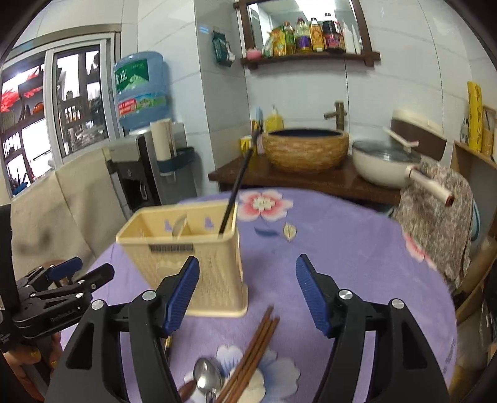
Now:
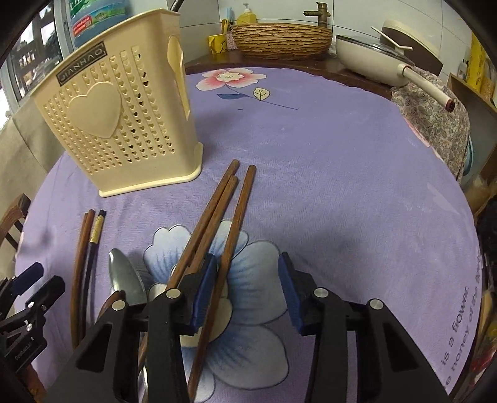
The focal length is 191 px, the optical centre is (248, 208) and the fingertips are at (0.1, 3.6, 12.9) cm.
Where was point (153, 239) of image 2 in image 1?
[216, 352]
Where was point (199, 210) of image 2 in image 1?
[248, 338]
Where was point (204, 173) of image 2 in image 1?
[250, 311]
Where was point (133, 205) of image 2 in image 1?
[199, 327]
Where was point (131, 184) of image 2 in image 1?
[196, 311]
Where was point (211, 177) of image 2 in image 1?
[254, 315]
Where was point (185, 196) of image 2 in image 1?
[237, 326]
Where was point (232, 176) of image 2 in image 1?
[268, 319]
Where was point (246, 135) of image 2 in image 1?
[278, 280]
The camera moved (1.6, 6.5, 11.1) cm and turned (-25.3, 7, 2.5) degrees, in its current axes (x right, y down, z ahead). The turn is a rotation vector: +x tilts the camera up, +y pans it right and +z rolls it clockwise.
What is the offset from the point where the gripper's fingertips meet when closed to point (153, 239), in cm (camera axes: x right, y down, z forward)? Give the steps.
In image 1: (216, 352)
Lens distortion: too large to triangulate
Depth by eye ~ 14.3 cm
Right of the camera ~ -7.9 cm
Down from the camera ~ 2.5 cm
From the fingertips = (right, down, depth) - fingertips = (-7.9, 2.5, 14.3) - (0.1, 3.6, 12.9) = (-8.0, -1.1, 1.4) cm
Is that point where the fingertips would close? no
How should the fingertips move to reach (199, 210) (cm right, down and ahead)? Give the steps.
In image 1: (248, 338)
Lens distortion: too large to triangulate
Depth by eye ~ 15.6 cm
Right of the camera = (x - centre x) * depth / focal length = (199 - 248) * 15.6 / 191 = -4.0 cm
Down from the camera = (y - centre y) * depth / focal length = (210 - 208) * 15.6 / 191 = 0.2 cm
From the fingertips = (right, down, depth) - fingertips = (-4.0, 0.2, 15.6) - (0.1, 3.6, 12.9) = (-4.1, -3.4, 2.7) cm
Is that point where the fingertips would close? no
